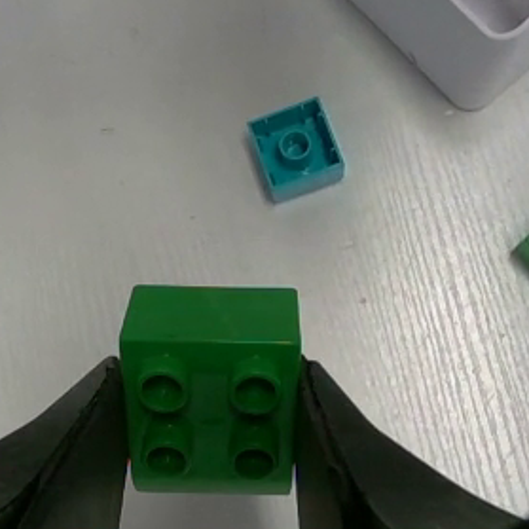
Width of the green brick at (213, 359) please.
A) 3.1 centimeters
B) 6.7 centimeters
A
